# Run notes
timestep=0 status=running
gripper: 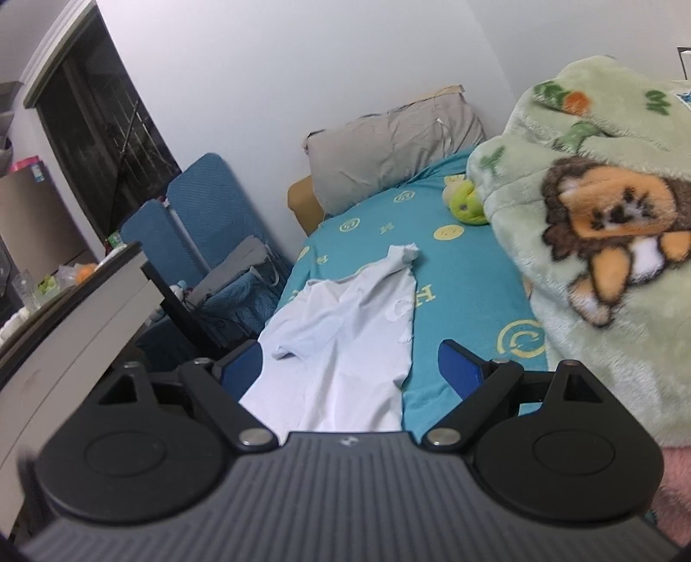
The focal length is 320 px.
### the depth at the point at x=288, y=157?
1.325 m

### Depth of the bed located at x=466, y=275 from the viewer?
0.524 m

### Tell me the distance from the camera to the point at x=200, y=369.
0.083 m

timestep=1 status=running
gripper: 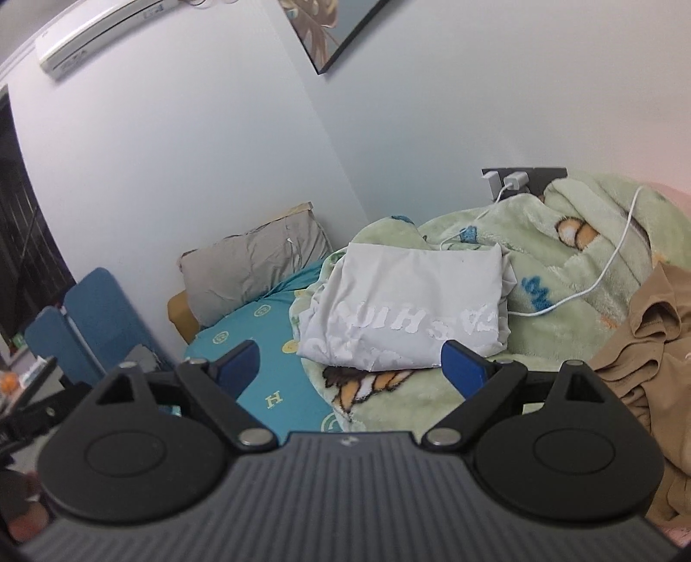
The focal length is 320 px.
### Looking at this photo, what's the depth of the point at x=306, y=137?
1.484 m

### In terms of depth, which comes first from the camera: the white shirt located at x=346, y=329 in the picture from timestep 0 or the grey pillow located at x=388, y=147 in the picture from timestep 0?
The white shirt

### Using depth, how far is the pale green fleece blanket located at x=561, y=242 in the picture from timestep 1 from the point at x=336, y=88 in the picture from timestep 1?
1.087 m

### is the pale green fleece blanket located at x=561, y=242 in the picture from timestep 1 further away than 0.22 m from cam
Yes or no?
Yes

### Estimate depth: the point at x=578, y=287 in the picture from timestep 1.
0.323 m

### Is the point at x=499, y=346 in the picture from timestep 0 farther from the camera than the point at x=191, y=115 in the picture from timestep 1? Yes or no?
No

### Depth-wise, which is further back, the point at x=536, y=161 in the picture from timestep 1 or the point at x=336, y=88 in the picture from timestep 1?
The point at x=336, y=88 in the picture from timestep 1

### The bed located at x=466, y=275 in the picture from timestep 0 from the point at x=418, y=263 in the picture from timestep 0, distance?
0.126 m

